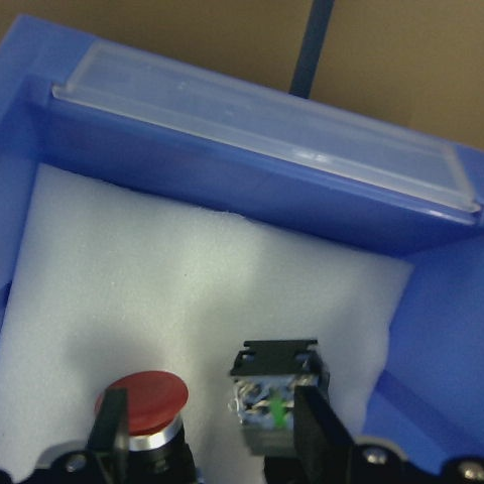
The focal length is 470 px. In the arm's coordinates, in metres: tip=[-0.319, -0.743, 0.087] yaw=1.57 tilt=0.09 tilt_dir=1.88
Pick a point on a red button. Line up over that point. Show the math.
Red button: at (158, 393)
Where the gripper would land: (192, 360)
Offset right in the image ≈ -0.016 m
Offset up in the image ≈ -0.005 m
Image right, in the arm's axes = (cos(yaw), sin(yaw)) = (cos(1.57), sin(1.57)) = (0.001, 1.000)
Image up, in the arm's axes = (-sin(yaw), cos(yaw)) = (-1.000, 0.001)
Move = offset right × image right + offset up × image up = -0.016 × (0.001, 1.000) + (-0.005) × (-1.000, 0.001) = (0.005, -0.016) m
Target = tip + move = (-0.319, -0.743) + (0.005, -0.016) = (-0.314, -0.759) m
Distance to move = √(0.005² + (-0.016)²) = 0.017 m
Already lined up (within 0.02 m)? 0.017 < 0.02, so yes
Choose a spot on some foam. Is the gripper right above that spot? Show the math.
Foam: at (134, 281)
Where the gripper would land: (192, 360)
Offset right in the image ≈ -0.025 m
Offset up in the image ≈ 0.037 m
Image right, in the arm's axes = (cos(yaw), sin(yaw)) = (cos(1.57), sin(1.57)) = (0.001, 1.000)
Image up, in the arm's axes = (-sin(yaw), cos(yaw)) = (-1.000, 0.001)
Move = offset right × image right + offset up × image up = -0.025 × (0.001, 1.000) + 0.037 × (-1.000, 0.001) = (-0.037, -0.025) m
Target = tip + move = (-0.319, -0.743) + (-0.037, -0.025) = (-0.356, -0.768) m
Distance to move = √((-0.037)² + (-0.025)²) = 0.045 m
Lined up (within 0.02 m)? 0.045 ≥ 0.02, so no
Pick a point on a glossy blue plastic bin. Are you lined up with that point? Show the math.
Glossy blue plastic bin: at (74, 101)
Where the gripper would land: (192, 360)
Offset right in the image ≈ -0.043 m
Offset up in the image ≈ 0.105 m
Image right, in the arm's axes = (cos(yaw), sin(yaw)) = (cos(1.57), sin(1.57)) = (0.001, 1.000)
Image up, in the arm's axes = (-sin(yaw), cos(yaw)) = (-1.000, 0.001)
Move = offset right × image right + offset up × image up = -0.043 × (0.001, 1.000) + 0.105 × (-1.000, 0.001) = (-0.105, -0.043) m
Target = tip + move = (-0.319, -0.743) + (-0.105, -0.043) = (-0.424, -0.786) m
Distance to move = √((-0.105)² + (-0.043)²) = 0.113 m
Lined up (within 0.02 m)? 0.113 ≥ 0.02, so no
